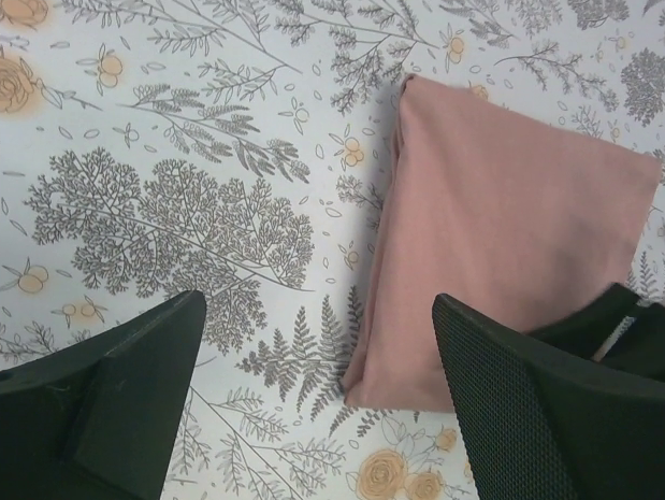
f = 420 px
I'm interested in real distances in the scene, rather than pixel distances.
Between pixel 199,331 and pixel 201,424, the distance is five inches.
Relative to the camera, pixel 233,305 sits at a depth of ten inches.
The depth gap between pixel 199,331 and the farther pixel 662,146 is nine inches.
Relative to the camera, pixel 613,269 sits at a depth of thirteen inches.
Judging by eye, pixel 434,346 is eleven inches from the camera.
Pixel 632,341 has a depth from the camera of nine inches.
